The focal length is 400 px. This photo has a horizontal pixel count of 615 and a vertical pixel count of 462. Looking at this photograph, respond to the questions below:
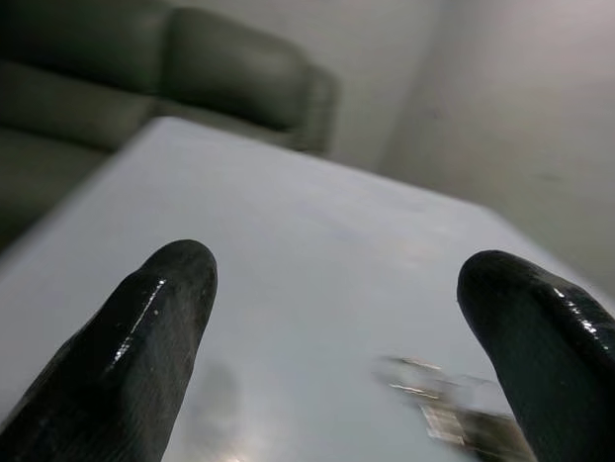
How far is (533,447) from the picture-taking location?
0.249ft

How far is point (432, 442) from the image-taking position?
238mm

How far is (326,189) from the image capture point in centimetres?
72.0

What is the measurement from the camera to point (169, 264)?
0.085 m

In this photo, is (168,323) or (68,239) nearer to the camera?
(168,323)

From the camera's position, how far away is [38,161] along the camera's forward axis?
3.386 feet

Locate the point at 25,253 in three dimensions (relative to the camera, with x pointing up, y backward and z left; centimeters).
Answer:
(-1.6, -27.6, 19.3)

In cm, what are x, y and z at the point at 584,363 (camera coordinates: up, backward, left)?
(-2.1, -6.2, -4.3)

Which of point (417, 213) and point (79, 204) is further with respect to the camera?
point (417, 213)

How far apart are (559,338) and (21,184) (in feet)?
3.638

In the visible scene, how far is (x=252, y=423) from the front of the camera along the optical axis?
0.211m

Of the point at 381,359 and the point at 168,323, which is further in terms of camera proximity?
the point at 381,359

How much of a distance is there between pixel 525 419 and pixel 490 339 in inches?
0.67

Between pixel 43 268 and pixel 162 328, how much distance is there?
0.820 feet

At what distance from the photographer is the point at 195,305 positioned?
86mm

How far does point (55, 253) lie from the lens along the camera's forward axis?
0.287m

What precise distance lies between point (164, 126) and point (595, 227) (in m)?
0.933

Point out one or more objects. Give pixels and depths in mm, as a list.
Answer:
- blurred keys (456, 411): 268 mm
